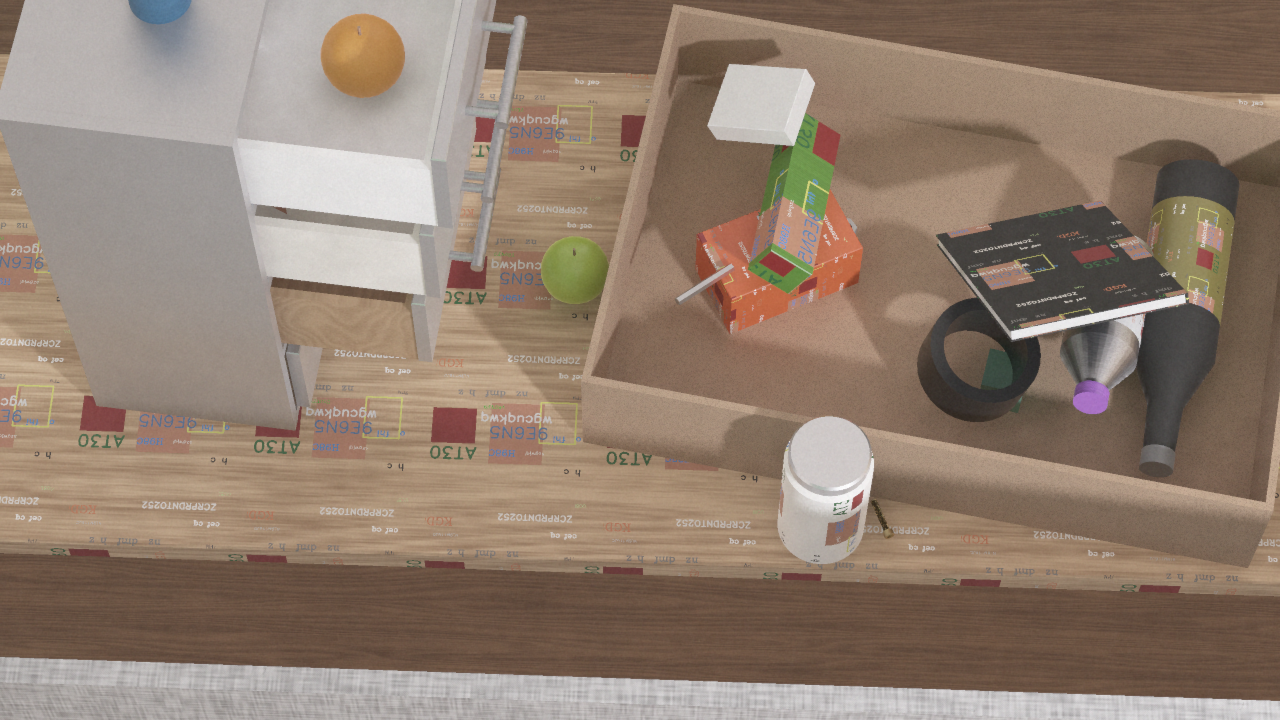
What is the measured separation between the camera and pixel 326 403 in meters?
2.77

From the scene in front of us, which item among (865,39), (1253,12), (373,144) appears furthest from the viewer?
(1253,12)

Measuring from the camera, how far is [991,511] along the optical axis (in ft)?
8.87

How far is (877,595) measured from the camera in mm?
3679

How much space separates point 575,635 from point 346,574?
11.33 inches

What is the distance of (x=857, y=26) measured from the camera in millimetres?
4056

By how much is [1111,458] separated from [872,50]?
1.421ft

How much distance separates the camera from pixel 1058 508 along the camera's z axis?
267.2 centimetres

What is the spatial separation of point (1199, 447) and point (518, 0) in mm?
1583

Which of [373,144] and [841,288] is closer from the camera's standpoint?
[373,144]

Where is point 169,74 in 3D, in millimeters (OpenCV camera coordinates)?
(-362, -220, 2354)

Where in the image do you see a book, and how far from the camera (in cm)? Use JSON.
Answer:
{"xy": [1060, 271], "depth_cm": 264.6}

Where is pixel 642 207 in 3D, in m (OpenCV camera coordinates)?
(0.002, -0.140, 2.820)

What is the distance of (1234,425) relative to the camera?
2.76 m

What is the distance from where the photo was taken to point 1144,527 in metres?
2.67

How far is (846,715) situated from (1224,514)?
0.49m

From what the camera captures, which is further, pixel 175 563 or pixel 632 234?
pixel 175 563

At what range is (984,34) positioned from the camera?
4050 mm
